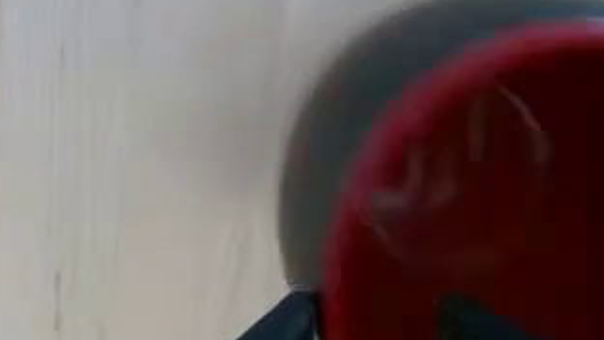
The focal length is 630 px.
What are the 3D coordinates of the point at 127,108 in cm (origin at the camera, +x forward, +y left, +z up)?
(21.1, 5.8, 2.0)

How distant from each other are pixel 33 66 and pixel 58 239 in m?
0.060

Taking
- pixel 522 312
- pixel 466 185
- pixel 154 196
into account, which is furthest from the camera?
pixel 154 196

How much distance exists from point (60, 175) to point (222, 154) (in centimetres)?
5.7

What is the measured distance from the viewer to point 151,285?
0.221 meters

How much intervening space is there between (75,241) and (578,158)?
0.166 m

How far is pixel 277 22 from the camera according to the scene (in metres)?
0.203

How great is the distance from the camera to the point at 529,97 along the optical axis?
0.179m

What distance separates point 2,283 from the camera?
223mm

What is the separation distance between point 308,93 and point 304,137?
1.5cm

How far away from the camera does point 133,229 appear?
21.7 cm

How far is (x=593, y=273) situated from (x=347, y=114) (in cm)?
8.8

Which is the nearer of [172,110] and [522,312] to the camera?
[522,312]

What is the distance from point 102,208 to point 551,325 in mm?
149

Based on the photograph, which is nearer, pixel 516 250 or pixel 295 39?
pixel 516 250

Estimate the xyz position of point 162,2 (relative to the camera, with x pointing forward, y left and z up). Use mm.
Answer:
(204, 45, 54)

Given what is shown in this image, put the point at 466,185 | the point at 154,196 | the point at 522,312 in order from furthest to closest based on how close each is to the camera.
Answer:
the point at 154,196
the point at 466,185
the point at 522,312

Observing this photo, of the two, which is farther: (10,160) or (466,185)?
(10,160)

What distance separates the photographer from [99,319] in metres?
0.224

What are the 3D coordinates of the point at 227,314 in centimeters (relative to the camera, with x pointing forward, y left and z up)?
(22.1, 2.6, -5.2)

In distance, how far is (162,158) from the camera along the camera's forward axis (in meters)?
0.213

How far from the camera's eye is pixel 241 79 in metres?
0.207

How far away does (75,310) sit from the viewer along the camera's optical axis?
0.224m
